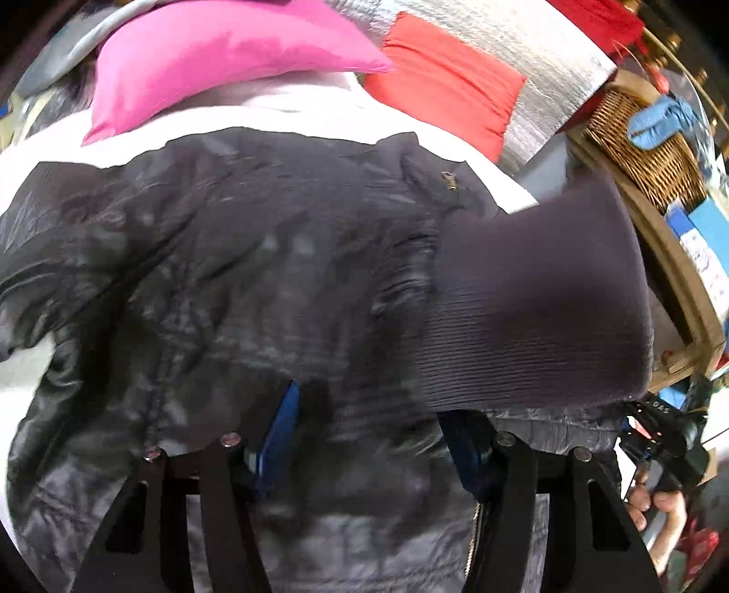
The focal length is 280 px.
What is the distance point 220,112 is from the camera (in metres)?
0.230

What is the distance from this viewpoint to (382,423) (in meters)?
0.116

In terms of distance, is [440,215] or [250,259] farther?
[440,215]

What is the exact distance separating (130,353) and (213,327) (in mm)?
44

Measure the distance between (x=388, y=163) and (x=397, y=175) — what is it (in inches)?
0.76

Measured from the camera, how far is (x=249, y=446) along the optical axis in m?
0.065

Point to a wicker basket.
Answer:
[654,172]

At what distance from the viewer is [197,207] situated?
0.438ft

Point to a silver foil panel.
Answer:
[523,41]

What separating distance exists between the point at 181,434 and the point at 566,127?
111.4cm

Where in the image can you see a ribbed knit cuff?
(538, 300)

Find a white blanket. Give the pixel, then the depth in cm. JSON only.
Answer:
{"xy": [283, 114], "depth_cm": 27.0}

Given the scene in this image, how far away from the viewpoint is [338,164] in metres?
0.210

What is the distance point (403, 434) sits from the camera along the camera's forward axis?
0.118 metres

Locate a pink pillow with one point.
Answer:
[218, 49]

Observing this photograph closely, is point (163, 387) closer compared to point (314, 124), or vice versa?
point (163, 387)

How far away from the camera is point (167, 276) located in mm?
113

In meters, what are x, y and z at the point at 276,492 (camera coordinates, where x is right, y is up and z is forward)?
(-0.034, -0.069, 0.088)

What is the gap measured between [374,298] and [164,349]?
113 mm

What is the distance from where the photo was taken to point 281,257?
5.85 inches

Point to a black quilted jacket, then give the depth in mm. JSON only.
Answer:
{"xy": [255, 273], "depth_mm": 138}

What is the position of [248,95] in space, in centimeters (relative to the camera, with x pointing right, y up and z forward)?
(-15.8, 29.7, 27.0)

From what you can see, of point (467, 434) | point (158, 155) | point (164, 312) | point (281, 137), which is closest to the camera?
point (467, 434)
